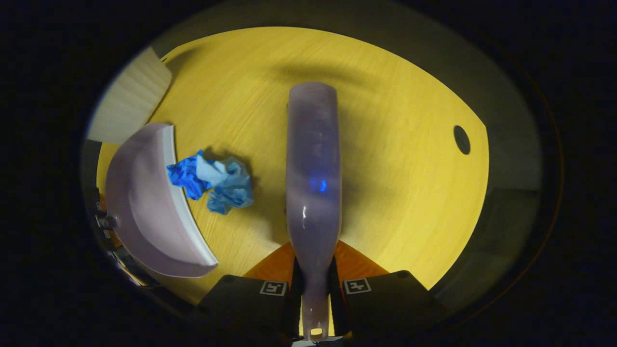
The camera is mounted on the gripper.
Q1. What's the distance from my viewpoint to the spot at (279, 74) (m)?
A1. 0.131 metres

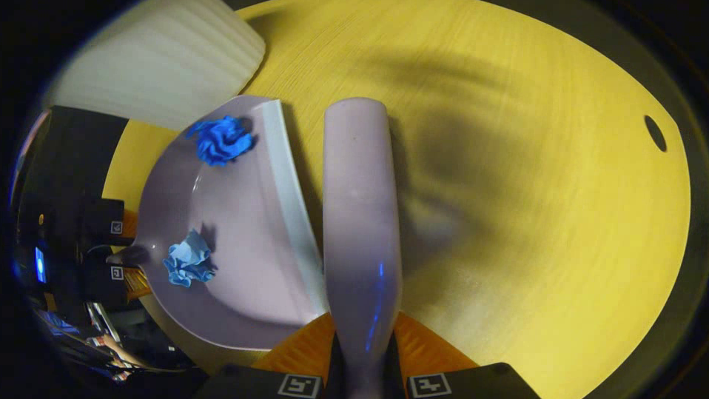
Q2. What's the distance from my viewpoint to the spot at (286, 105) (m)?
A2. 0.201 metres

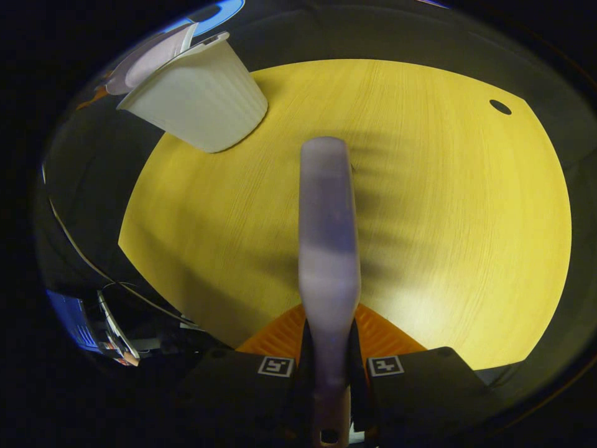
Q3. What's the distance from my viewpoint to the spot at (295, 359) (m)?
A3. 0.069 metres

